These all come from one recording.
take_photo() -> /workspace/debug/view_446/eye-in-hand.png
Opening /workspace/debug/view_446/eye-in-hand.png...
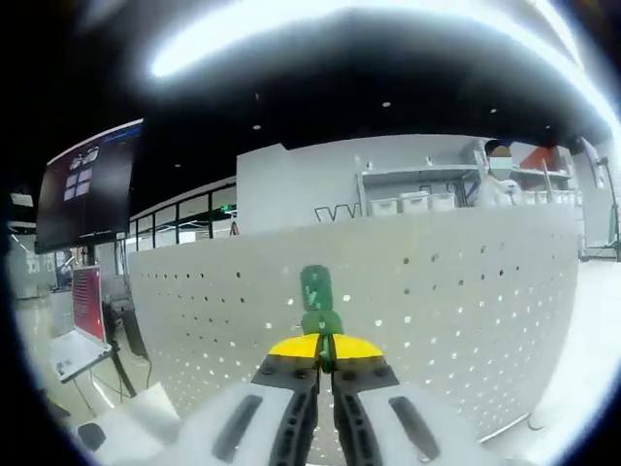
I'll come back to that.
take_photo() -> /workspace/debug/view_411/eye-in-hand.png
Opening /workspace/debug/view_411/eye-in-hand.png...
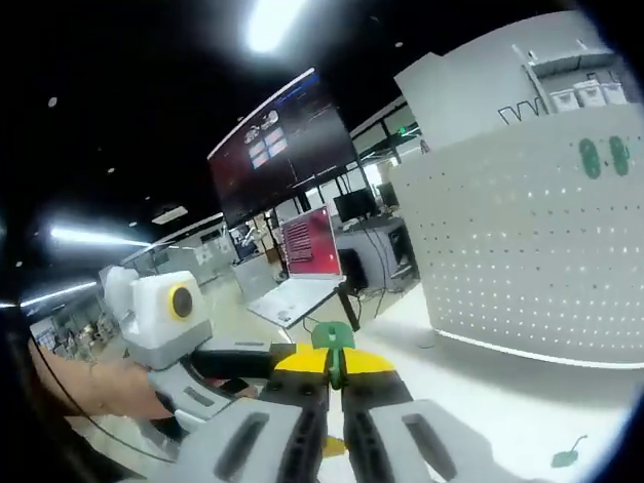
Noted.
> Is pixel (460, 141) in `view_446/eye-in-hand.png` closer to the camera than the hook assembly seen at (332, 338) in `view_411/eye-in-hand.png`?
no
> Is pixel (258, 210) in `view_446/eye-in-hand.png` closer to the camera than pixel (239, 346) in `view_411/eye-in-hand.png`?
no
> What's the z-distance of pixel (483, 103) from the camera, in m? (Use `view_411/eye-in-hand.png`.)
roughly 1.58 m
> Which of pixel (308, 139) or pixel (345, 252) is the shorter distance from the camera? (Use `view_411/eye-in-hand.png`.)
pixel (308, 139)
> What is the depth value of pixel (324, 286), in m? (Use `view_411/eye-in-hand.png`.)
roughly 0.70 m
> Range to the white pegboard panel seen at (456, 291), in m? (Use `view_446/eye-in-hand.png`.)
roughly 0.15 m
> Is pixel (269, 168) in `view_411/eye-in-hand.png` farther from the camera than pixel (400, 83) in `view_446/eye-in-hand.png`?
no
